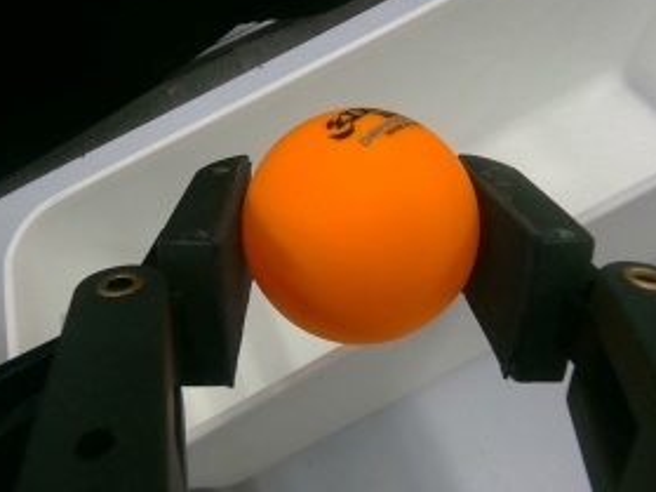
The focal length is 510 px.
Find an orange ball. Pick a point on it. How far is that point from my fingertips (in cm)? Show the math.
Where the fingertips would meet: pixel (357, 239), depth ≈ 11.2 cm
Orange ball: pixel (360, 217), depth ≈ 8.1 cm
Forward = object depth - fingertip depth = 8.1 - 11.2 = -3.1 cm
Right of the fingertips ≈ -0.2 cm
Down from the fingertips ≈ -0.5 cm
Total distance = √(forward² + right² + down²) = √((-3.1)² + (-0.2)² + (-0.5)²) = 3.1 cm
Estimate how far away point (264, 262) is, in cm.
8.7
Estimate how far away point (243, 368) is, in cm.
23.2
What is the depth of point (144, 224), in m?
0.203
